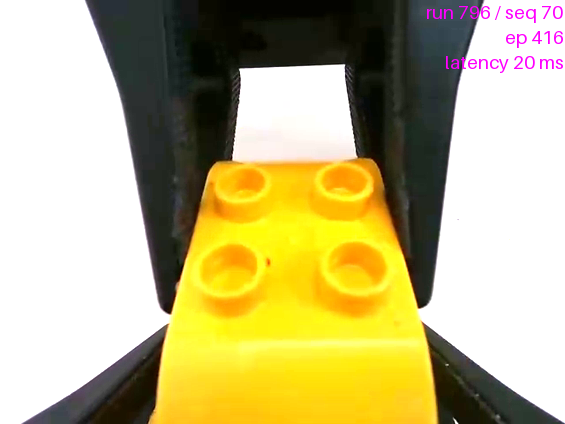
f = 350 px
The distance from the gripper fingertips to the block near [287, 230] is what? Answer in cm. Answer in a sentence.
From the end effector fingertips to the block near [287, 230] it is 4.4 cm.
